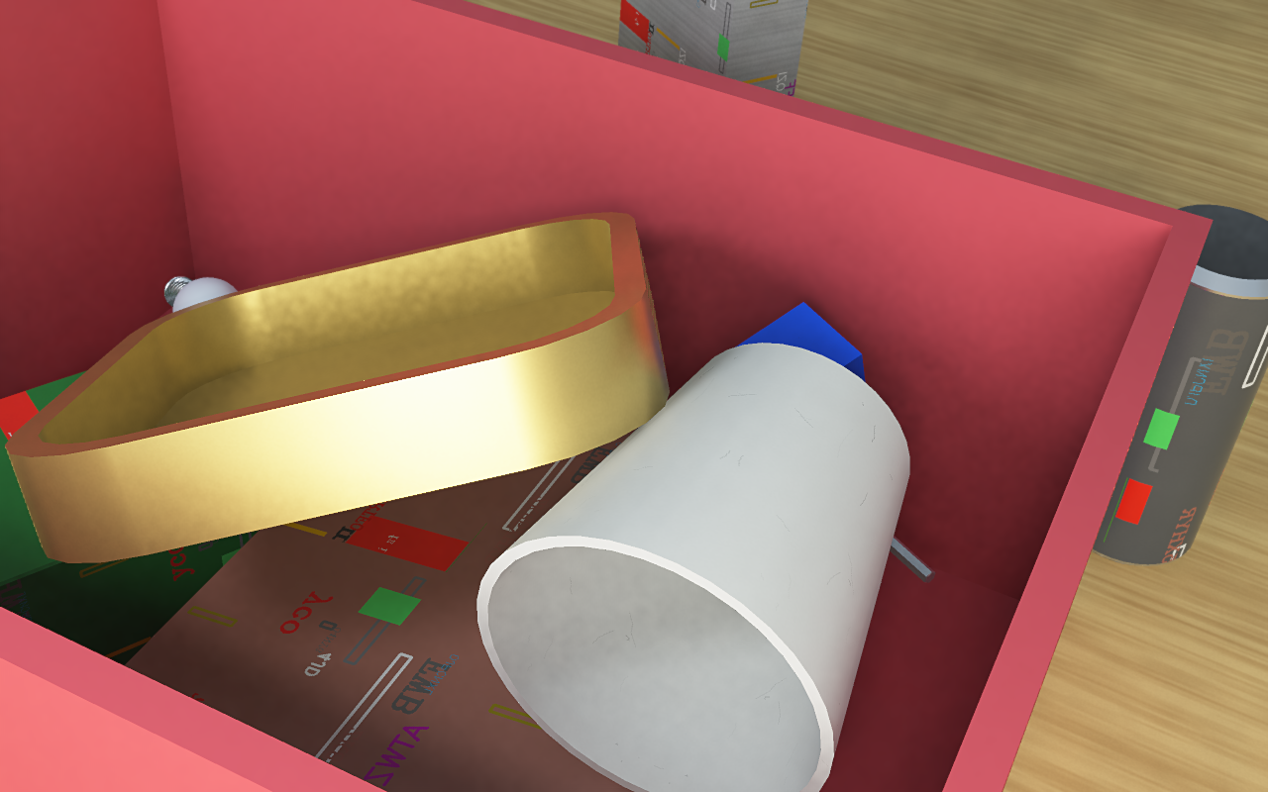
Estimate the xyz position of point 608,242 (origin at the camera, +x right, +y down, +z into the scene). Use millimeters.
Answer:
(-8, -50, 500)

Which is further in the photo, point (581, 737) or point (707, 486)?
point (581, 737)

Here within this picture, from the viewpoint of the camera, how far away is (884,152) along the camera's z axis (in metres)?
0.49

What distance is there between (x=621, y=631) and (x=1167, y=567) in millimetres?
280

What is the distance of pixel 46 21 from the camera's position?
542 millimetres

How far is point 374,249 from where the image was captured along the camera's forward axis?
61.5cm

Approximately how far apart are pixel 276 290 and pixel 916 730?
0.26 m

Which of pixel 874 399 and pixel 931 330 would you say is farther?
pixel 931 330

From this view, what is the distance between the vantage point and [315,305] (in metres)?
0.52

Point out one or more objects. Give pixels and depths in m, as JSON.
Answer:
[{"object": "cup", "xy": [739, 520], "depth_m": 0.336}]

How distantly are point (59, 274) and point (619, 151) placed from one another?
227mm

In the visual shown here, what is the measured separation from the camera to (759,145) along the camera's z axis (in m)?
0.51

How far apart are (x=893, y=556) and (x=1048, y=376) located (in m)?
0.11

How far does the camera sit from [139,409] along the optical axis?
1.527 feet

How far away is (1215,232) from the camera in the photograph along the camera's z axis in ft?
1.72

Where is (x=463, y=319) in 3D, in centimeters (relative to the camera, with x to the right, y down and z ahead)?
(-5.8, -2.6, 52.2)

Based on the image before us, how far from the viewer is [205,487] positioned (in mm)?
362

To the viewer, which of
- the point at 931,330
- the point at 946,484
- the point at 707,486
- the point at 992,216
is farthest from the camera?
the point at 946,484
